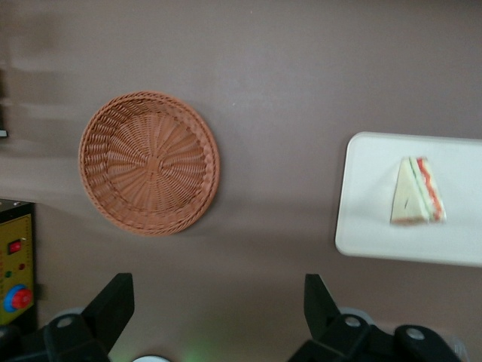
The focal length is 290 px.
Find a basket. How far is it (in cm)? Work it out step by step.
Position in the image: (149, 154)
Opposite edges: (149, 91), (149, 234)
Size in the image = 234 − 91 = 143 px
Physical size ≈ 29.0 cm
Distance = focal length × physical size ÷ size in the image = 290 × 29.0 ÷ 143 = 58.8 cm
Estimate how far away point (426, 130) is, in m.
0.601
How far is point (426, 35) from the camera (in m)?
0.572
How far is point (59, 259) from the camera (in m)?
0.694
